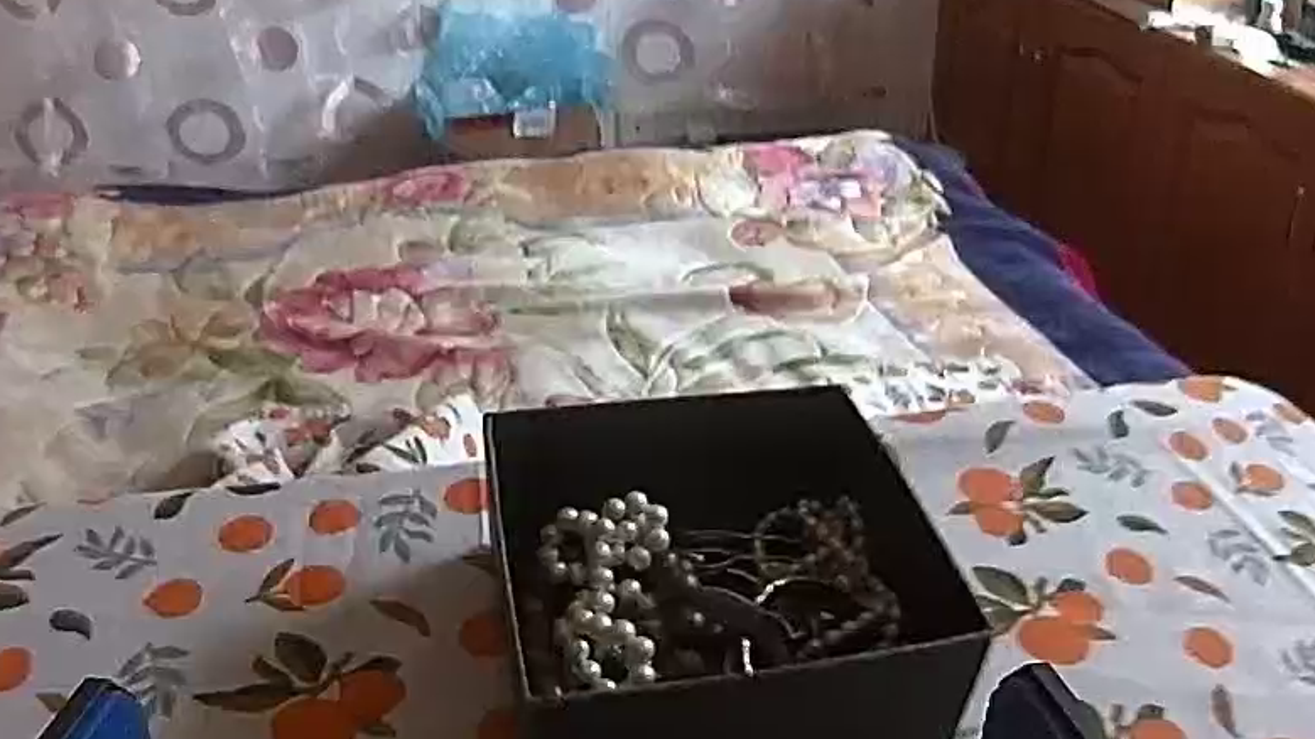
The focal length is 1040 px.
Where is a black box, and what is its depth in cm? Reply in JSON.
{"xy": [725, 456], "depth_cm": 35.8}
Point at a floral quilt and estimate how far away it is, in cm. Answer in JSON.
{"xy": [78, 343], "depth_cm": 107.0}
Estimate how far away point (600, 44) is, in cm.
205.7
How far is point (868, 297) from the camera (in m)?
1.15
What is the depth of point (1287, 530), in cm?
36.4
